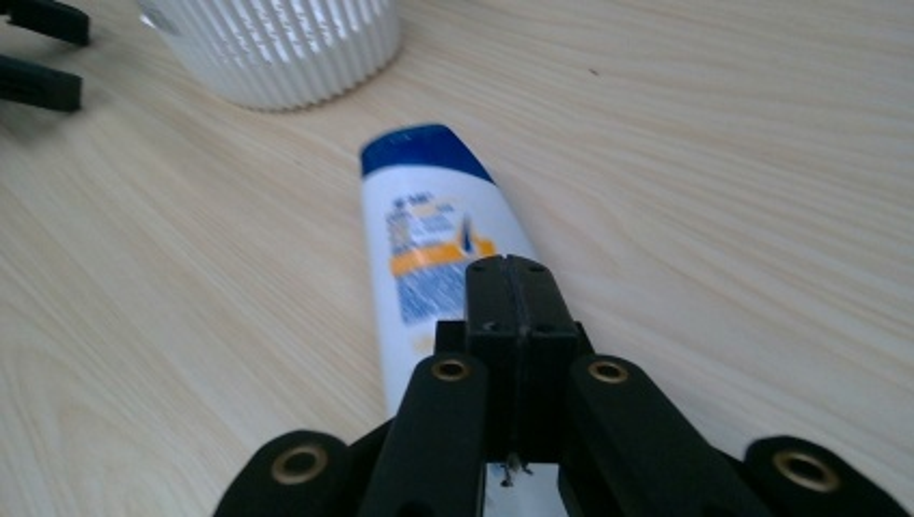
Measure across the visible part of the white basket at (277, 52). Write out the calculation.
Actual size ~ 11.4 cm
Edge pixels: (177, 54), (393, 54)
Size in the image = 393 - 177 = 216 px
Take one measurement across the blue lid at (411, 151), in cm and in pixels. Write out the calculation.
Actual size ~ 4.5 cm
Edge pixels: (363, 150), (470, 154)
Size in the image = sqrt((470 - 363)**2 + (154 - 150)**2) = 107 px
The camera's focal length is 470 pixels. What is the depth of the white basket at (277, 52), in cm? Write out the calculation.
Depth = focal length * actual size / size in the image = 470 * 11.4 / 216 = 24.8 cm
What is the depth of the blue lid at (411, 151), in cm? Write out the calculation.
Depth = focal length * actual size / size in the image = 470 * 4.5 / 107 = 19.8 cm
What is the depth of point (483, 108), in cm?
24.3
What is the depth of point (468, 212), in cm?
16.6
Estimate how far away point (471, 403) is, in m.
0.062
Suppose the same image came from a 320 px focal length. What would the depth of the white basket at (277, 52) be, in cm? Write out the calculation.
Depth = focal length * actual size / size in the image = 320 * 11.4 / 216 = 16.9 cm
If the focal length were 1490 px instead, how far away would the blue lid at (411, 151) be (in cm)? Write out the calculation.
Depth = focal length * actual size / size in the image = 1490 * 4.5 / 107 = 62.7 cm
